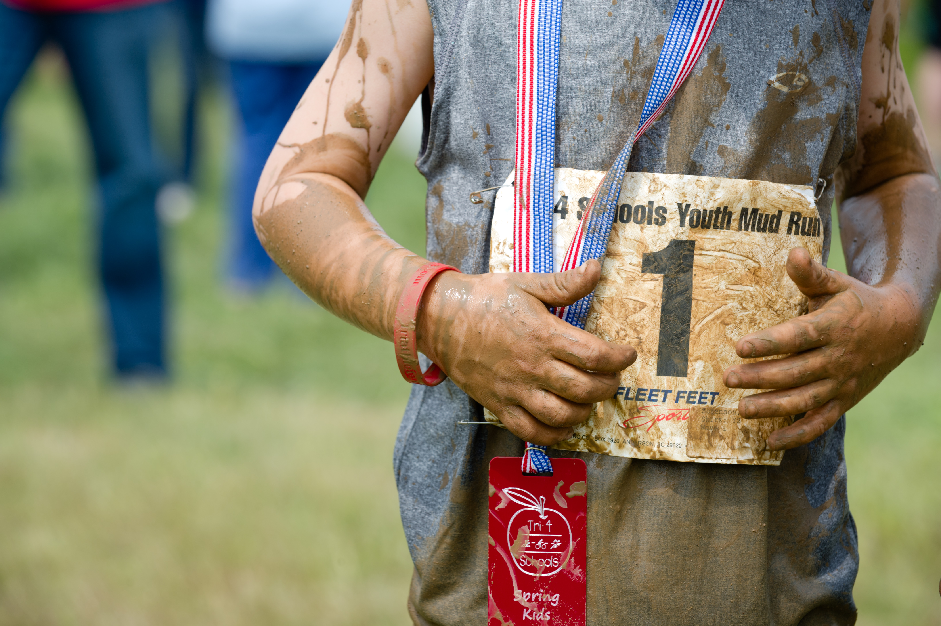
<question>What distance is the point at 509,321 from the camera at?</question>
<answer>31.7 inches</answer>
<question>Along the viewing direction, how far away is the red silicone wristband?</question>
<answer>32.2 inches</answer>
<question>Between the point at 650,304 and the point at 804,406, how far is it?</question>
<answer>4.4 inches</answer>
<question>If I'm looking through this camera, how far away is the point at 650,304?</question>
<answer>33.1 inches</answer>
